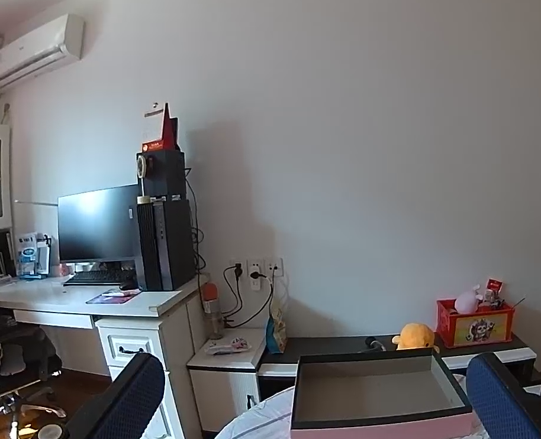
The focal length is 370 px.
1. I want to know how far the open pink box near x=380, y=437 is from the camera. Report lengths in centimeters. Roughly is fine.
~45 centimeters
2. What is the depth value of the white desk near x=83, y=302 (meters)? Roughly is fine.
~1.37 meters
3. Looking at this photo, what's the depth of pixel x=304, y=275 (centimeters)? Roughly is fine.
~169 centimeters
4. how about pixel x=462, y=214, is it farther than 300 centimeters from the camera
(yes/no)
no
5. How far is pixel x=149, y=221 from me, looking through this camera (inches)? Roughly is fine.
~57 inches
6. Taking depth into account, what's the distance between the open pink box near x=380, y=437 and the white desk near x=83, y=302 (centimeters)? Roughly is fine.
~132 centimeters
